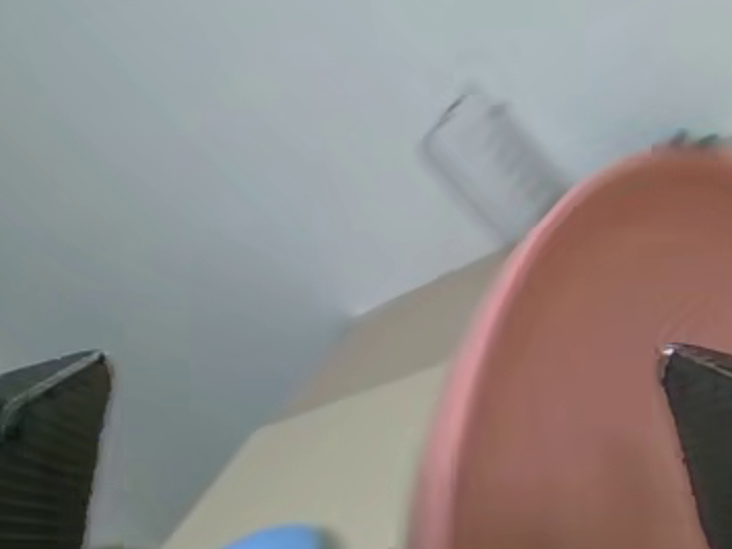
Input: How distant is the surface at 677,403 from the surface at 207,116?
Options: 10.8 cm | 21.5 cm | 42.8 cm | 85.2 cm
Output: 85.2 cm
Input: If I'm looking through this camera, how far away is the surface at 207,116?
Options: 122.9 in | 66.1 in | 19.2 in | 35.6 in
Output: 35.6 in
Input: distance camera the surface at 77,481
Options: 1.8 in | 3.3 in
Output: 3.3 in
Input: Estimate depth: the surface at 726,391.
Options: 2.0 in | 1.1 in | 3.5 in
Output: 3.5 in
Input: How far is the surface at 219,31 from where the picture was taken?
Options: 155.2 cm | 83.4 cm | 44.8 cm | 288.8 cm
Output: 83.4 cm
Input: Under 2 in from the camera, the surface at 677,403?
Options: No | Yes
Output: No
